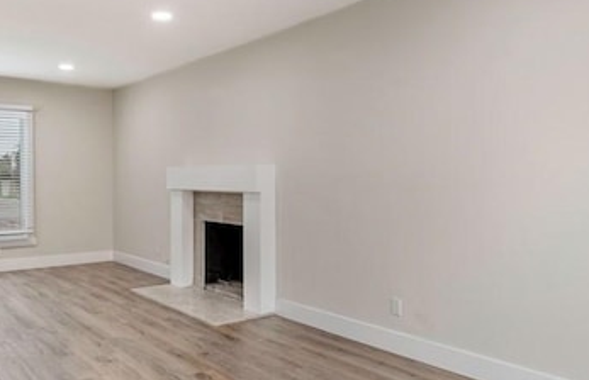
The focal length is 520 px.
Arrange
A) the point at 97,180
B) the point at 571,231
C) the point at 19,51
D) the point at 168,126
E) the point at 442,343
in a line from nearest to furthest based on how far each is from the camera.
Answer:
the point at 571,231 < the point at 442,343 < the point at 19,51 < the point at 168,126 < the point at 97,180

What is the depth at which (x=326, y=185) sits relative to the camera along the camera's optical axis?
4.33 m

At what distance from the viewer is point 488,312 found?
333 cm

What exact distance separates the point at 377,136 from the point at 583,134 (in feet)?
4.47

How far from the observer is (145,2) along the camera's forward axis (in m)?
3.82

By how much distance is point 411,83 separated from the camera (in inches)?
147

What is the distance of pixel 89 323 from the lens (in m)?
4.33

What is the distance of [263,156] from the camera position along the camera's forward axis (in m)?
4.95

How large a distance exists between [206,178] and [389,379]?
284 centimetres

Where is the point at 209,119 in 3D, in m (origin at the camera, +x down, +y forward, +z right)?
(-0.78, 5.65, -0.96)

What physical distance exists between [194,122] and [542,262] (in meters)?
3.95

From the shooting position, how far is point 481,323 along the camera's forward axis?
3364 millimetres

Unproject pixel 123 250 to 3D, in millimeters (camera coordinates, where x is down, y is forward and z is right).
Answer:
(892, 7391, -2555)

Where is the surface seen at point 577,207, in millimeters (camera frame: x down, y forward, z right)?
(95, 2965, 1496)

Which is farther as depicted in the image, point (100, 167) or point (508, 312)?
point (100, 167)

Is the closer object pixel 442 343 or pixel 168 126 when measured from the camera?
pixel 442 343

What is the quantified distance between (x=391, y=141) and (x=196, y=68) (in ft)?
9.56

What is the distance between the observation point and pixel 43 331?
159 inches

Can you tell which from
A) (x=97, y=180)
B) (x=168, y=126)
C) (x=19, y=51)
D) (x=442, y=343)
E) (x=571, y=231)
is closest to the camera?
(x=571, y=231)

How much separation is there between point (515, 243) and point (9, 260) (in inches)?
248

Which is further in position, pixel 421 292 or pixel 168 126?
pixel 168 126

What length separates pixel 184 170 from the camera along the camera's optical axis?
18.6 ft

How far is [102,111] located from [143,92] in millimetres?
1077
